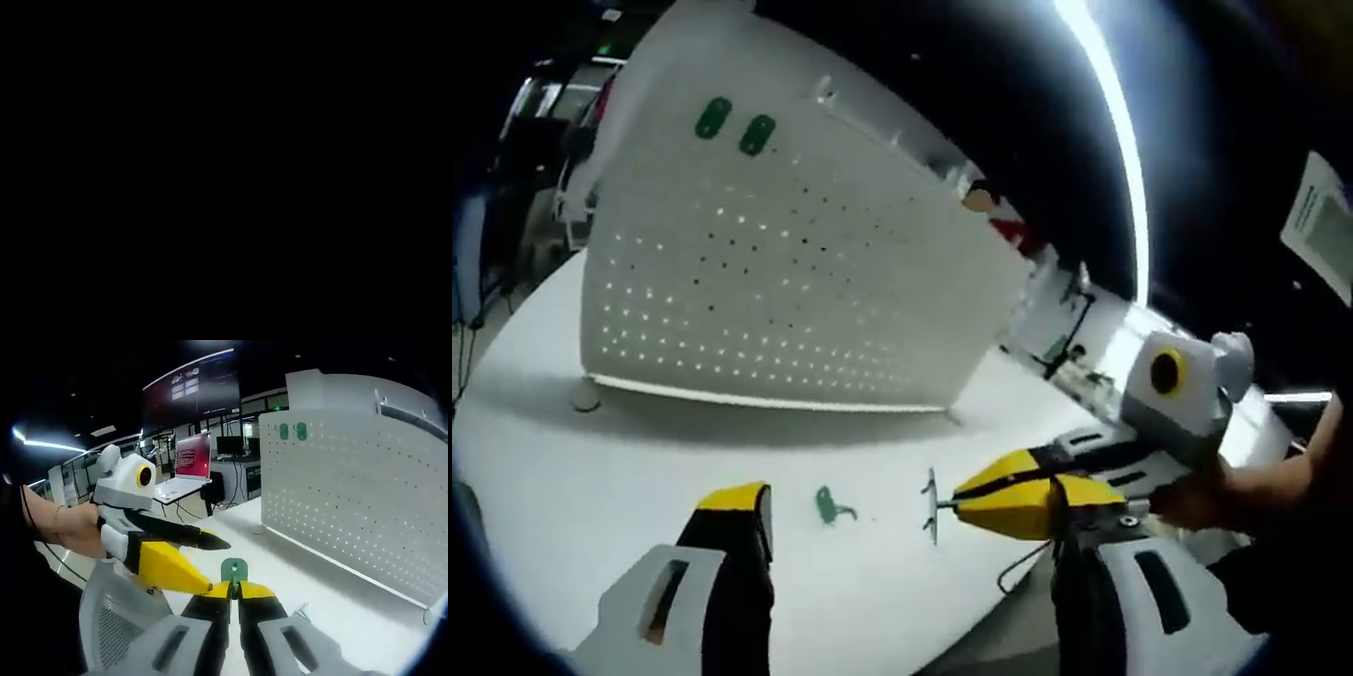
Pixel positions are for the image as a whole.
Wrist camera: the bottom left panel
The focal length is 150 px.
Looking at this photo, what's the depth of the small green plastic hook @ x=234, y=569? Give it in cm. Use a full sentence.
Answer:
In camera coordinates, the small green plastic hook @ x=234, y=569 has a depth of 13.4 cm.
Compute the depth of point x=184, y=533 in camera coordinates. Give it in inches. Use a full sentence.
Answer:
Looking through the camera, point x=184, y=533 is about 7.6 in away.
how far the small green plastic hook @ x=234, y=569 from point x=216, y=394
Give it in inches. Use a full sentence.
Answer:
The real-world distance between the small green plastic hook @ x=234, y=569 and point x=216, y=394 is approximately 25.5 in.
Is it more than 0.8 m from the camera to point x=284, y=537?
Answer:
No.
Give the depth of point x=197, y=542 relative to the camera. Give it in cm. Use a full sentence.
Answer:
The distance between the lens and point x=197, y=542 is 20.0 cm.
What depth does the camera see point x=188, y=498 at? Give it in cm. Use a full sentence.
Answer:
The z-distance from the camera to point x=188, y=498 is 320.1 cm.
